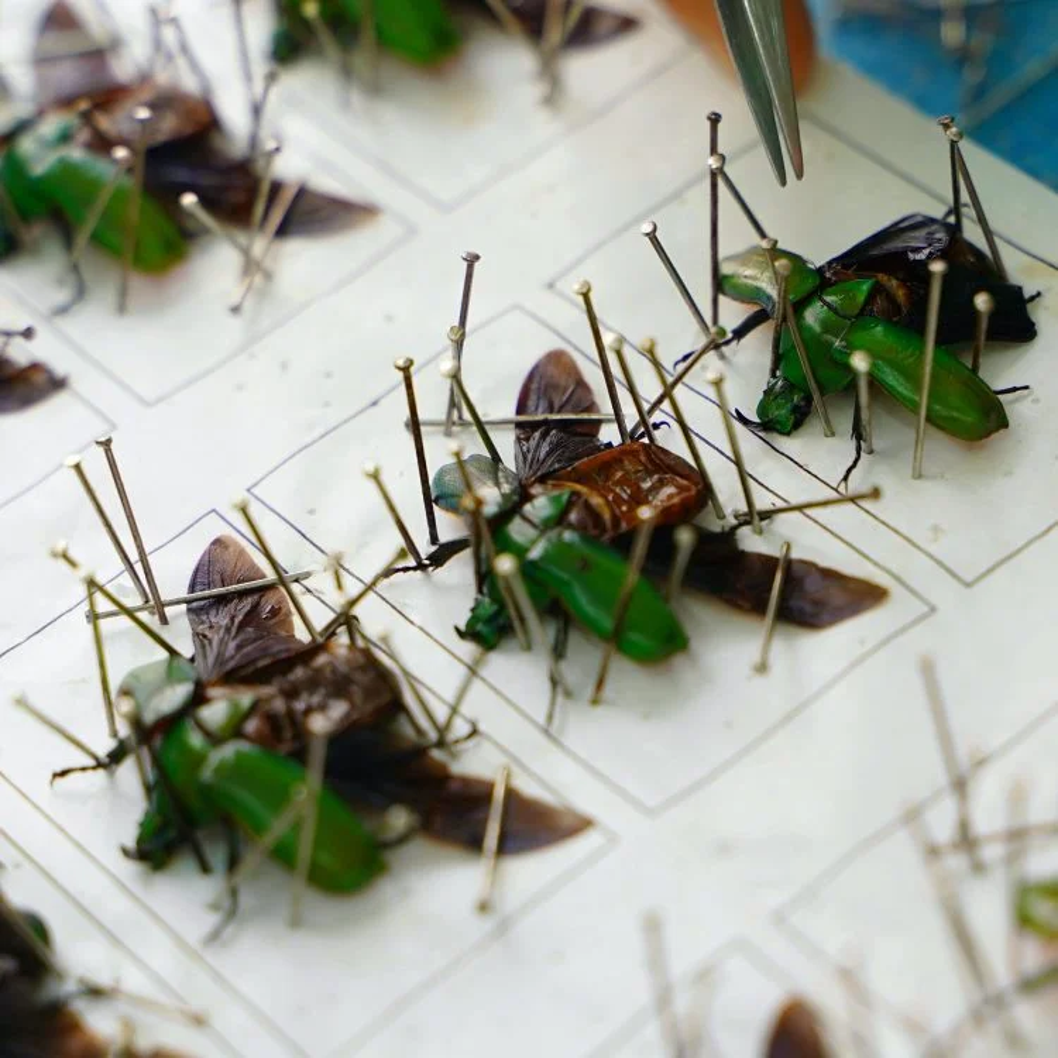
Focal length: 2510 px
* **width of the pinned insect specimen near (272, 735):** 1.1 inches
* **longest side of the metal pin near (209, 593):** 1.0 inches
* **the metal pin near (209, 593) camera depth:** 10.7 inches
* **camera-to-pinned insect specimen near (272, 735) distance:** 10.0 inches
